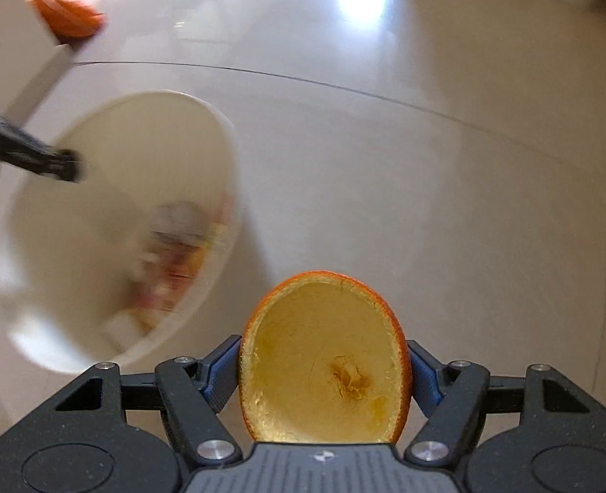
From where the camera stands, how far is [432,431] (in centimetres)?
6.0

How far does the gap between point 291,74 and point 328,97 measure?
99 mm

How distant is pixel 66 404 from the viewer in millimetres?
67

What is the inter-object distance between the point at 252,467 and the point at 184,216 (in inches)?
15.95

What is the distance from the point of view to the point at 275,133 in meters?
0.588

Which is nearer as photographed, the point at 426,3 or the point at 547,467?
the point at 547,467

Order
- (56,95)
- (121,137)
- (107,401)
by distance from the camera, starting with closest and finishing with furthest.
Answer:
(107,401)
(121,137)
(56,95)

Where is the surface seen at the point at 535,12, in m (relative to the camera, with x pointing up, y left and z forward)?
(0.691, -0.661, 0.731)

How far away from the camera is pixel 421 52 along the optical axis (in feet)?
2.144

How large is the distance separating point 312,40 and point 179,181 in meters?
0.490

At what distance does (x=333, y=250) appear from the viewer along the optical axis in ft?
1.632

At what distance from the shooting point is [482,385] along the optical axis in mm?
76

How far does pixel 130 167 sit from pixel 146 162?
0.020m

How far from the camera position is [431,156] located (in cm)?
54.7

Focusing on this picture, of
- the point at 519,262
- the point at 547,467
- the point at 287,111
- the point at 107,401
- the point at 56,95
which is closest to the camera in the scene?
the point at 547,467

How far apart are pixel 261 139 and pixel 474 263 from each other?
15.19 inches

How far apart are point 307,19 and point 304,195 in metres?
0.487

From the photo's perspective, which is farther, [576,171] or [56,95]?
[56,95]

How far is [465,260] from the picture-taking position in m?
0.475

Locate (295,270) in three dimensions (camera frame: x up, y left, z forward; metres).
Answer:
(-0.033, 0.010, 0.492)

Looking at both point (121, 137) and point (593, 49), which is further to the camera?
point (593, 49)

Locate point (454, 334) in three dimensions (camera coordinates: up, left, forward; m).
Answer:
(-0.114, -0.196, 0.437)

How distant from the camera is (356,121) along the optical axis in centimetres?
58.6
